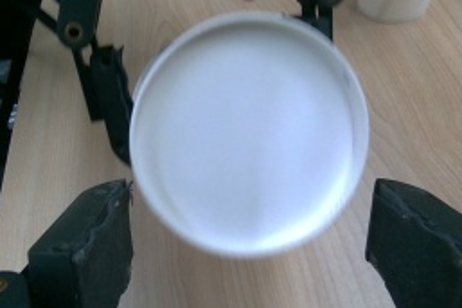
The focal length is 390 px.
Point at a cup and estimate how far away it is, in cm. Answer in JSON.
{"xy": [248, 130], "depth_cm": 12.0}
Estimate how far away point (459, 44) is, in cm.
27.5
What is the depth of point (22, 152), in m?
0.279
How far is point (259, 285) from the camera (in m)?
0.199
